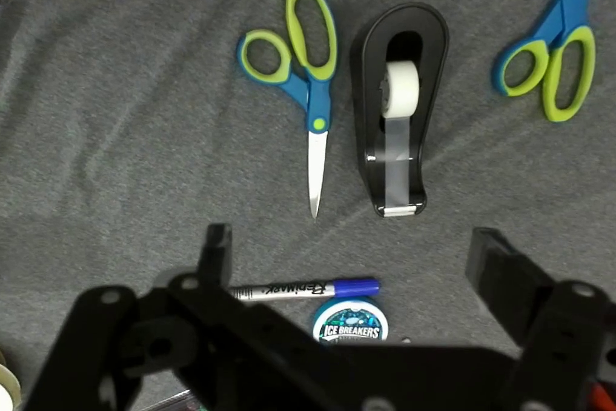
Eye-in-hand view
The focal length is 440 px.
Q: What's the physical length of the small white roll at pixel (x=401, y=78)?
A: 1.6 inches.
Q: Is the small white roll at pixel (x=401, y=78)'s width under 0.5 inches?
A: No.
